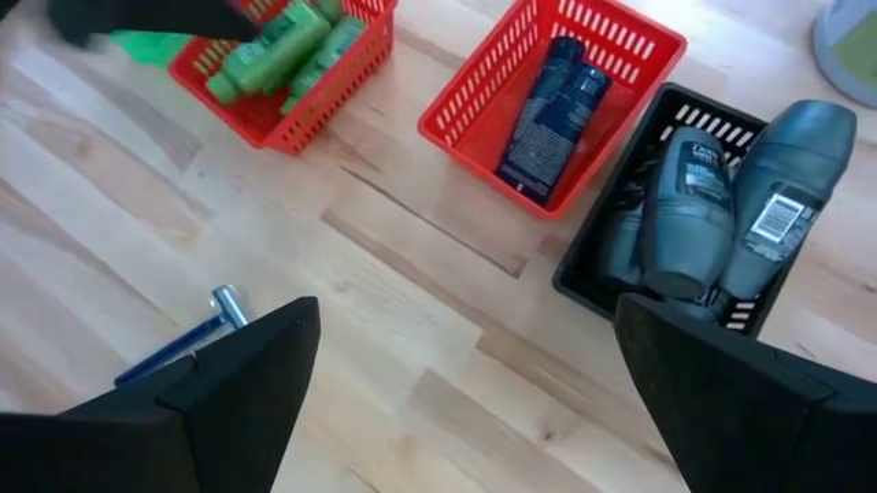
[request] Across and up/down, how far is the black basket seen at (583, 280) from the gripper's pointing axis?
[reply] 0.088m right; 0.073m down
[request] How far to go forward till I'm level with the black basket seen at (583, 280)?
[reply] 0.177m
